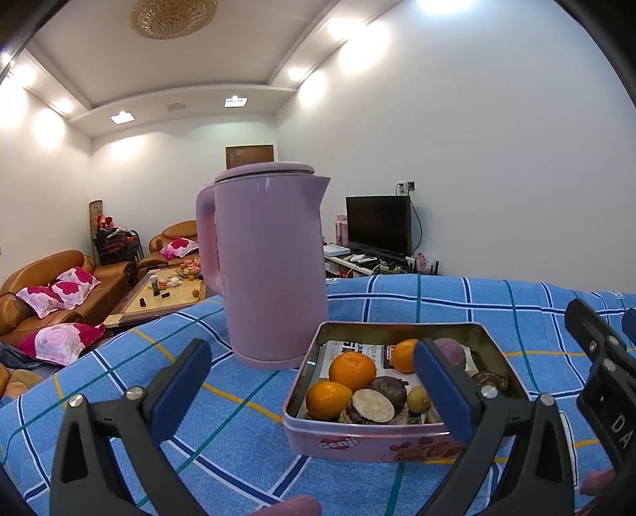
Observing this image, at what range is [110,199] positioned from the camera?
2986mm

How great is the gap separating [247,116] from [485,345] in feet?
15.785

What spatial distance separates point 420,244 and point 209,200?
1.714m

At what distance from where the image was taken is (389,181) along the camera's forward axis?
73.63 inches

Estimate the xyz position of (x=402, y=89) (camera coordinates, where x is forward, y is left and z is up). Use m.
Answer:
(1.444, -0.727, 1.460)

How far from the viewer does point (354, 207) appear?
6.991ft

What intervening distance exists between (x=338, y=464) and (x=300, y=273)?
189 mm

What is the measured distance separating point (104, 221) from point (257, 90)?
124.53 inches

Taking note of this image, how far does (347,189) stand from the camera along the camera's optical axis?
2.438 meters

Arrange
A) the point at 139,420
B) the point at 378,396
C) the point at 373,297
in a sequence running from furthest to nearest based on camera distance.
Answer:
the point at 373,297 > the point at 378,396 > the point at 139,420

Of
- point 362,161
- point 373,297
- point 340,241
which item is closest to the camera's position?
point 373,297

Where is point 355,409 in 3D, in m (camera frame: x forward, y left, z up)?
(0.154, -0.032, -0.100)

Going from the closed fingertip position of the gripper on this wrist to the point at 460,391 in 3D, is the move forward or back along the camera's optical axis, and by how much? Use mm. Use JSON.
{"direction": "back", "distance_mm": 67}

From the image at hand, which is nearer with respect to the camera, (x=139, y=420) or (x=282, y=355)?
(x=139, y=420)

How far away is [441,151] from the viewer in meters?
1.340

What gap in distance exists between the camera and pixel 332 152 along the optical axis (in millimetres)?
2552

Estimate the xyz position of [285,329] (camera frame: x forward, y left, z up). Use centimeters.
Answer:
(26.2, 2.9, -6.4)

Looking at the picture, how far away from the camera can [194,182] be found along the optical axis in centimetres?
362.7

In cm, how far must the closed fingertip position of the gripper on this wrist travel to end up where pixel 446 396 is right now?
7.9

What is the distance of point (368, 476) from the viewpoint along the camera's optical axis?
5.03 inches

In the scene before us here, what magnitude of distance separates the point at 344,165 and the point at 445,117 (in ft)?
4.314

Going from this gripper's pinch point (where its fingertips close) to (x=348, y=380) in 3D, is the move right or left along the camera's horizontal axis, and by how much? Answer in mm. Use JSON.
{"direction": "right", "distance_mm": 34}

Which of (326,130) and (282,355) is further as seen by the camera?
(326,130)

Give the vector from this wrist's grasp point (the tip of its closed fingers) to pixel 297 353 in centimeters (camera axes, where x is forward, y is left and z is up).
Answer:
(14.2, 1.6, -6.0)

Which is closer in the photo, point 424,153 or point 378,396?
point 378,396

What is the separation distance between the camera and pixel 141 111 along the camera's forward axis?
252.5 centimetres

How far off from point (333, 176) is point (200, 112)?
285.7 centimetres
